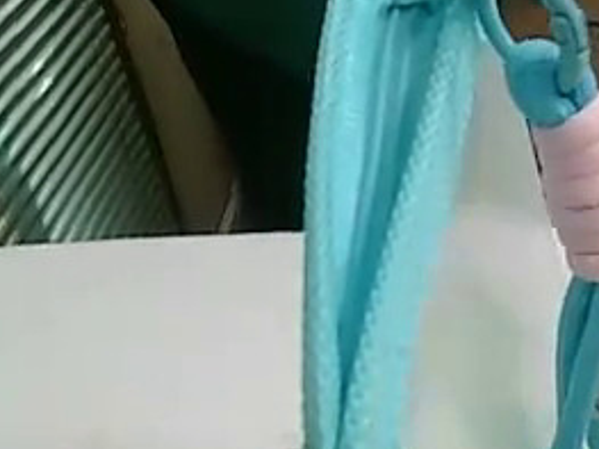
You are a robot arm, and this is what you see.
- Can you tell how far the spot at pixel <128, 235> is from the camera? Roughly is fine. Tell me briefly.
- About 1.2 metres.
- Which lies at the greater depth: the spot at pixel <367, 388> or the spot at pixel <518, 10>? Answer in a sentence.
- It would be the spot at pixel <518, 10>.
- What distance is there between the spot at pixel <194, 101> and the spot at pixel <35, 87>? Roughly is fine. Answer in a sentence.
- The distance is about 0.3 metres.
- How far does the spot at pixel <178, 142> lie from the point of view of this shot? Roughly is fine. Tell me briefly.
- Approximately 1.3 metres.
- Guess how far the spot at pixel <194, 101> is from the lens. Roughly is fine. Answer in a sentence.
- The depth is 1.3 metres.
